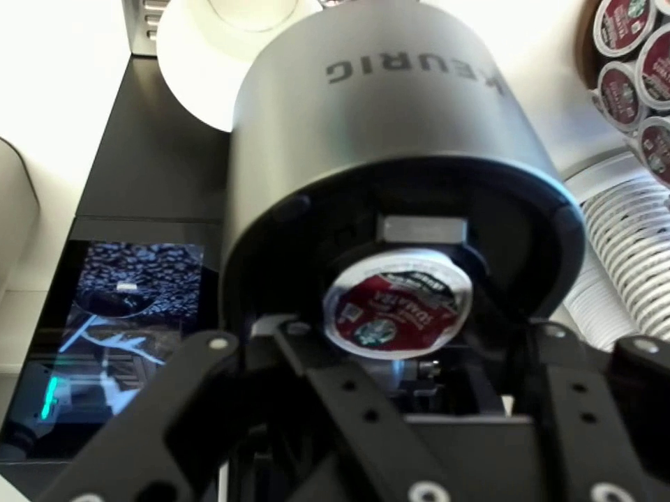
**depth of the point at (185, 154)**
30.1 cm

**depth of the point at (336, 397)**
9.3 cm

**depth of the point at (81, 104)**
42.5 cm

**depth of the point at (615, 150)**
52.5 cm

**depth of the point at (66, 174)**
47.9 cm

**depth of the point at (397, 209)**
15.1 cm

